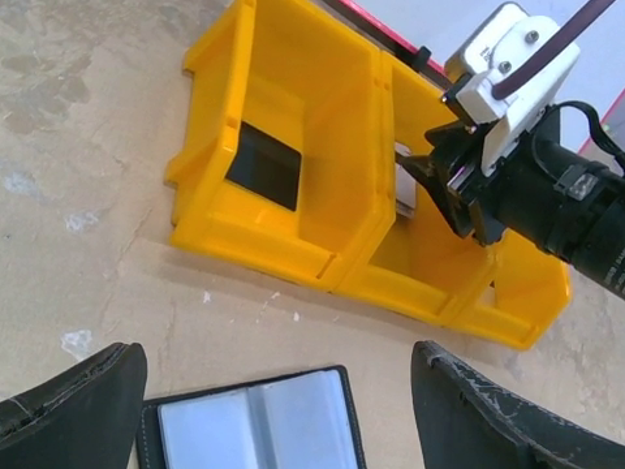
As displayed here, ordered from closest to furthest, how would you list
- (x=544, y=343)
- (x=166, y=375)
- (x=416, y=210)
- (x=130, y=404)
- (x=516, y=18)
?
(x=130, y=404), (x=516, y=18), (x=166, y=375), (x=416, y=210), (x=544, y=343)

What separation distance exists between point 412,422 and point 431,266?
0.13m

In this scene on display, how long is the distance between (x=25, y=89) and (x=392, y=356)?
31.4 centimetres

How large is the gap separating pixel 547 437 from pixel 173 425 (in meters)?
0.26

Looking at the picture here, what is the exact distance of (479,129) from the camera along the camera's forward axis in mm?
309

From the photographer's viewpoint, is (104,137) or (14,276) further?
(104,137)

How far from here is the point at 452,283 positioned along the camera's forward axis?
1.440 ft

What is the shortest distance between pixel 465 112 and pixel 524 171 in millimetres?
66

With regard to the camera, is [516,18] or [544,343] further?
[544,343]

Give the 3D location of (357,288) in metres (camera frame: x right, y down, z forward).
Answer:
(0.031, 0.038, 0.388)

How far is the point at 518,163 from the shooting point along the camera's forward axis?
321 millimetres

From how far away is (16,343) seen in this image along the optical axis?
271mm

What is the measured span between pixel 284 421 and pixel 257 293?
0.280 ft

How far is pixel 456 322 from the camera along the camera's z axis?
446 millimetres

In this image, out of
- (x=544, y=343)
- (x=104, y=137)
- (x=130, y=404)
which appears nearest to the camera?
(x=130, y=404)

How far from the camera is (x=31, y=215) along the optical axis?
0.30 metres

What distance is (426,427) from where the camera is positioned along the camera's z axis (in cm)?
12.7

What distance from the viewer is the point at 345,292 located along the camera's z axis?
1.268ft

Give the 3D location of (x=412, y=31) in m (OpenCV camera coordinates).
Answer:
(0.097, -0.197, 0.556)

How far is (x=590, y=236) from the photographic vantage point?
297 millimetres

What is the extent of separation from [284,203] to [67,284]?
167 mm

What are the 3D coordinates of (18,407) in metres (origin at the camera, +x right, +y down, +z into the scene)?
(-0.050, 0.029, 0.093)
